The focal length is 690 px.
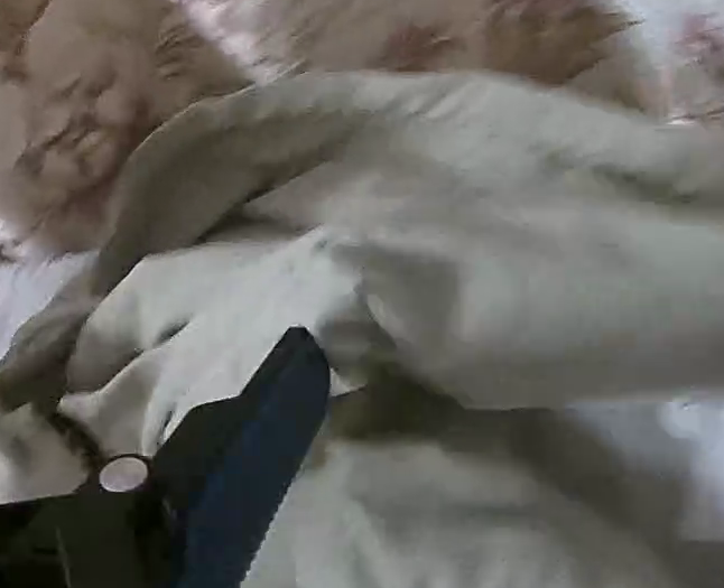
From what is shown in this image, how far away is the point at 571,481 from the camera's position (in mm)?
189

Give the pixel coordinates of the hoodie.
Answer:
(521,264)

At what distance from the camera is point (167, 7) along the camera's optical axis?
38.7 cm

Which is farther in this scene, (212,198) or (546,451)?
(212,198)

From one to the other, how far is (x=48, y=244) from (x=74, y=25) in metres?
0.142

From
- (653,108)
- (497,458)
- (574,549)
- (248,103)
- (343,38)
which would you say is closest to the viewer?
(574,549)

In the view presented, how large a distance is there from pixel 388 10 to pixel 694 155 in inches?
6.63

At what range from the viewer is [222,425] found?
9.4 cm

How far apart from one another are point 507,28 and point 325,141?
135 millimetres

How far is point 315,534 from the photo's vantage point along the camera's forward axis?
0.183 metres

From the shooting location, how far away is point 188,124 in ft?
0.858

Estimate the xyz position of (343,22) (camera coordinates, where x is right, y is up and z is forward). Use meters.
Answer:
(-0.012, 0.117, 0.289)

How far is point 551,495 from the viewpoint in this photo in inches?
7.10

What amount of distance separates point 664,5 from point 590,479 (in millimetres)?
228

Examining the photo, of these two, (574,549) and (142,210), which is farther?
(142,210)

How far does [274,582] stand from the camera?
18.6 centimetres

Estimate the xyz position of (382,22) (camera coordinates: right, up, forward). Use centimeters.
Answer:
(0.6, 12.1, 29.7)

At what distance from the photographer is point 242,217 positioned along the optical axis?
28.2cm
